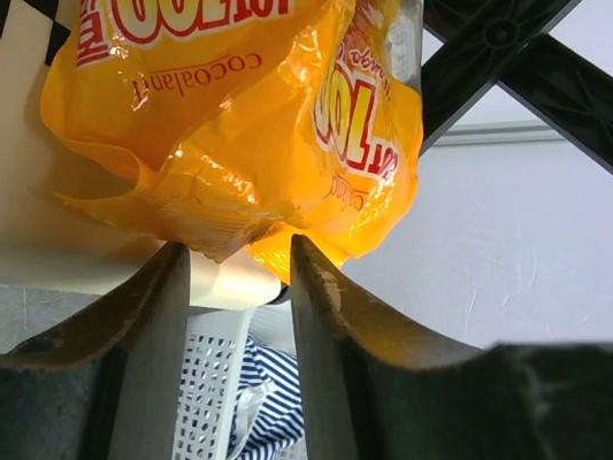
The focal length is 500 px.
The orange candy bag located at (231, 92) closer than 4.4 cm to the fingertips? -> no
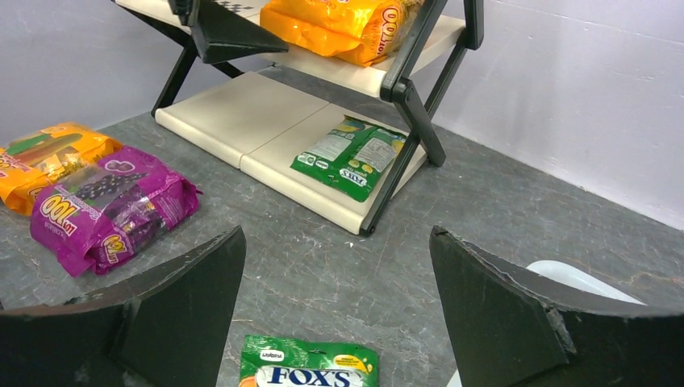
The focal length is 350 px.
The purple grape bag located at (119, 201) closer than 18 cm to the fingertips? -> no
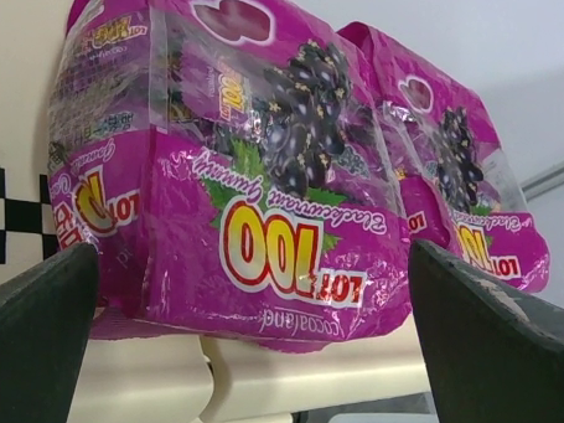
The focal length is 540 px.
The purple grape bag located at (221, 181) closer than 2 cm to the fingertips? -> no
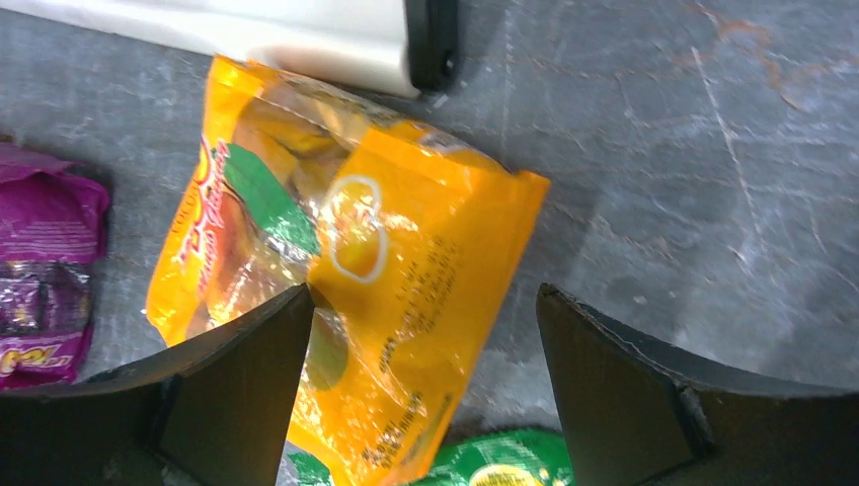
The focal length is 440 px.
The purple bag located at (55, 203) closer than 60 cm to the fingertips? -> yes
